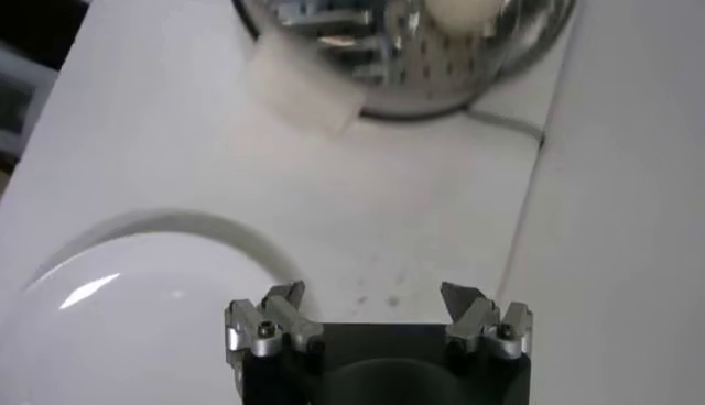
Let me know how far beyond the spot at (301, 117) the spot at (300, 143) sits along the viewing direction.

19.2 centimetres.

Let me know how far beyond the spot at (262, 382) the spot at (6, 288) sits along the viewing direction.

24.5 centimetres.

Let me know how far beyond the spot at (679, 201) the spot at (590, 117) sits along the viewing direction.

14.1 centimetres.

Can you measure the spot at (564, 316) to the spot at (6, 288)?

60.1 centimetres.

